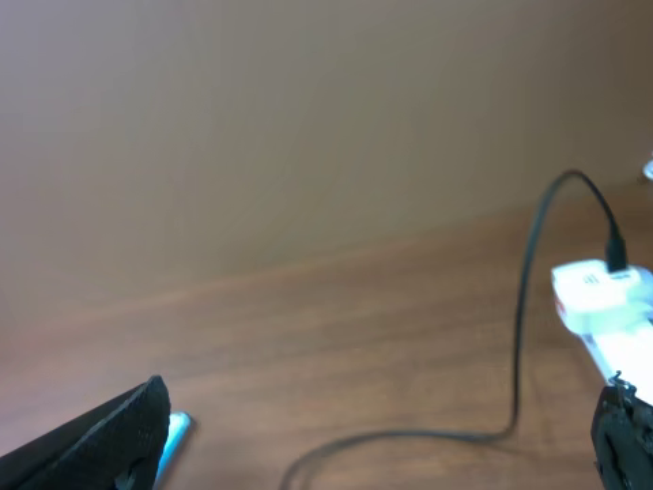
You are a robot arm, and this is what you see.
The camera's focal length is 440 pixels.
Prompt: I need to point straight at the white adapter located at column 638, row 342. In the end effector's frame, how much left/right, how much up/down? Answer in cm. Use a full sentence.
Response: To line the gripper up with the white adapter located at column 638, row 342 in its own frame, it should move 17.9 centimetres right and 11.9 centimetres down.

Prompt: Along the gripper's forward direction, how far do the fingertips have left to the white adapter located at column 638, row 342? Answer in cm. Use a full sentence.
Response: The along-axis distance from the fingertips to the white adapter located at column 638, row 342 works out to 18.1 centimetres.

